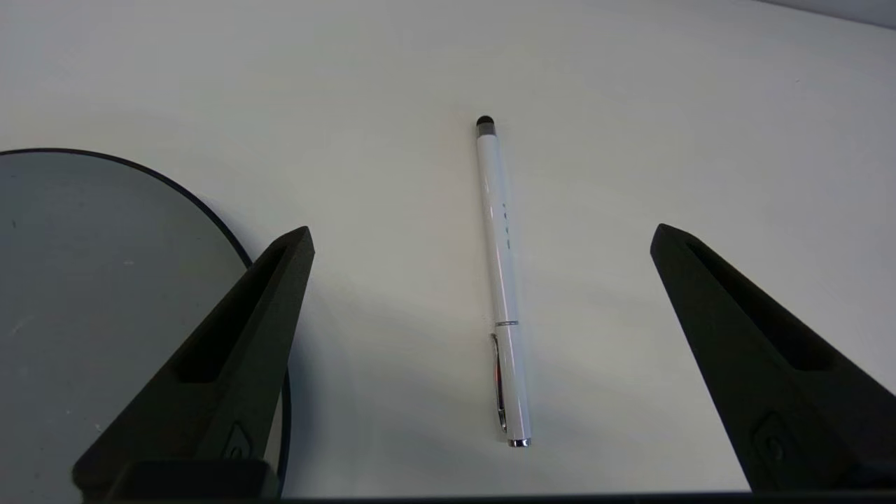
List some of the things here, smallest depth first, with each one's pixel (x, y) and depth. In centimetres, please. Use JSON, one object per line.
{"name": "white stylus pen", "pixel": [509, 379], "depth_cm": 18.8}
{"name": "gray round plate", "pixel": [108, 264], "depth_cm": 19.4}

